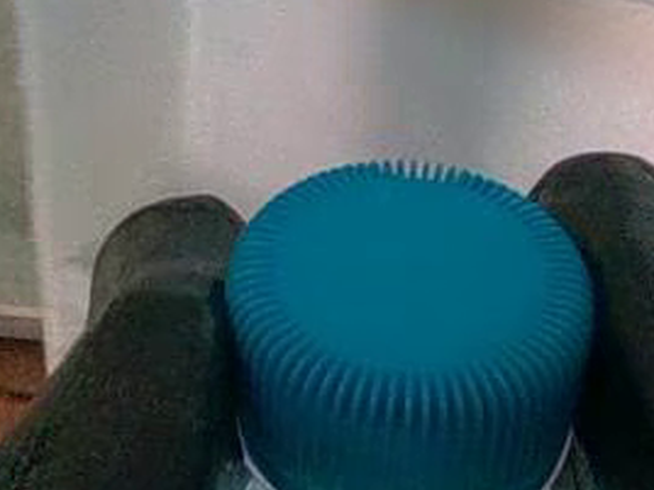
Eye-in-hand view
### What's the depth to point (247, 313)? Tell me briefly.
Roughly 0.077 m.

### What's the depth to point (181, 28)? Tell me briefly.
Roughly 0.454 m.

### What's the depth to point (62, 208)? Tell me briefly.
Roughly 0.464 m.

### What's the depth to point (462, 291)? Tell me briefly.
Roughly 0.078 m.

### What's the depth to point (245, 45)? Tell me briefly.
Roughly 0.444 m.

### What's the depth to point (316, 37)? Tell me briefly.
Roughly 0.420 m.

### What's the range from the camera to point (230, 108)? Tell me briefly.
Point (230, 108) sits about 0.470 m away.

### distance point (462, 291) and point (316, 37)
Tell me briefly.
They're about 0.355 m apart.

